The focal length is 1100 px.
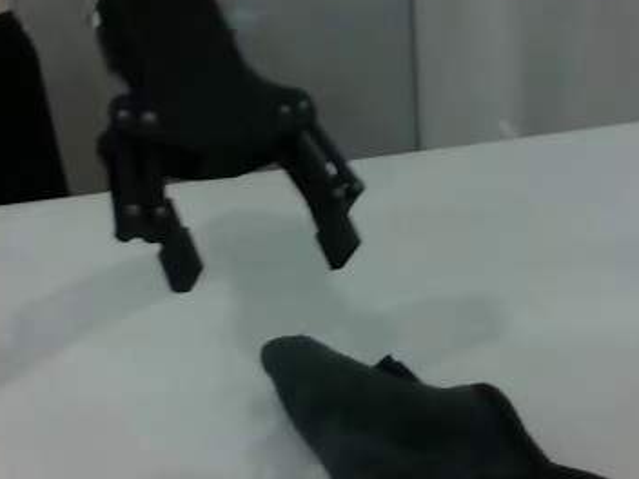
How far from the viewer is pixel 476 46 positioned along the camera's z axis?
1.515m

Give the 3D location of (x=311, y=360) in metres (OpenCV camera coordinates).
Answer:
(-0.004, 0.056, 0.505)

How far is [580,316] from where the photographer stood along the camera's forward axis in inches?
23.37

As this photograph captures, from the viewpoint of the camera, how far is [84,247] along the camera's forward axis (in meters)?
0.704

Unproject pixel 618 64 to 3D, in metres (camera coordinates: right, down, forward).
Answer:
(0.319, -0.186, 1.183)

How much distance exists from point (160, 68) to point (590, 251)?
33.6 cm

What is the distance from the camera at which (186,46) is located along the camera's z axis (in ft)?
1.404

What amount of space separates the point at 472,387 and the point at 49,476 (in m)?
0.195

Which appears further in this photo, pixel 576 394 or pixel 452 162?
pixel 452 162

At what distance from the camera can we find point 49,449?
1.687 ft

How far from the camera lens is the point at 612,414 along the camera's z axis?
0.512 meters

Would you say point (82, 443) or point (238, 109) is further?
point (82, 443)

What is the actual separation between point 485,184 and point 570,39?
57.4cm

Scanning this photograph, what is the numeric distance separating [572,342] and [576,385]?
0.039m

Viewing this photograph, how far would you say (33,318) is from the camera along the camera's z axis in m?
0.628

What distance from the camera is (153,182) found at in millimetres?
410

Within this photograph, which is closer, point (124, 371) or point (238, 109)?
point (238, 109)

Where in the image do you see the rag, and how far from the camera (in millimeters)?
(423, 436), 473 millimeters
